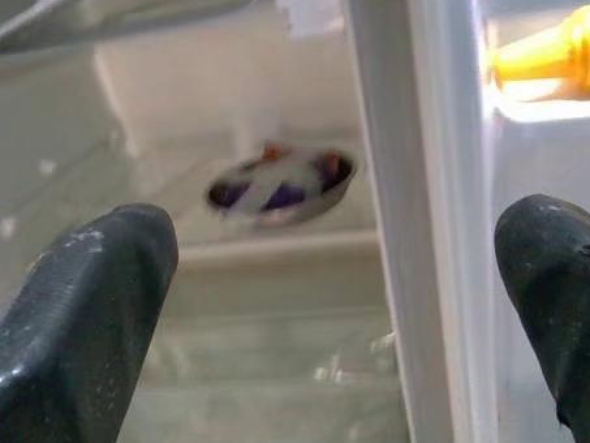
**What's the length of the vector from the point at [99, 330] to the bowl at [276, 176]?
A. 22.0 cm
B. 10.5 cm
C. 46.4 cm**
C.

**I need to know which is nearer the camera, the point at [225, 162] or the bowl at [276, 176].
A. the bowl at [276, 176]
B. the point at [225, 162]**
A.

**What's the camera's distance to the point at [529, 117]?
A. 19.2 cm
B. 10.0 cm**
A.

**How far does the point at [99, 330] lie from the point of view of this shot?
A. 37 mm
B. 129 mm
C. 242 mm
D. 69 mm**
D.

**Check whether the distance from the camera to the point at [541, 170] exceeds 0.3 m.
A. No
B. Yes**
A.

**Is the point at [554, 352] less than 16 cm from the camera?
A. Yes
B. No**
A.

